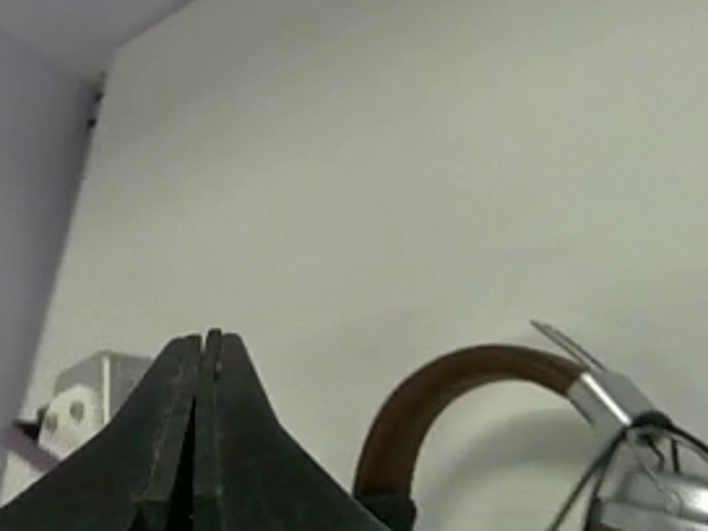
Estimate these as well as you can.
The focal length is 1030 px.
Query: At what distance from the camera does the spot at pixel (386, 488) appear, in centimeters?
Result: 45.5 cm
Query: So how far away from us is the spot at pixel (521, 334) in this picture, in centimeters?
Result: 49.7 cm
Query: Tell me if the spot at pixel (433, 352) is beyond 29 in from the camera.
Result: no
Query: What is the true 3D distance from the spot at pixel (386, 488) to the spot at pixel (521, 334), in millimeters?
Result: 100 mm
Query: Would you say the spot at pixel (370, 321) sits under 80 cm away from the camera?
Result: yes
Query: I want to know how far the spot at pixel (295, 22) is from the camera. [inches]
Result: 29.8 in
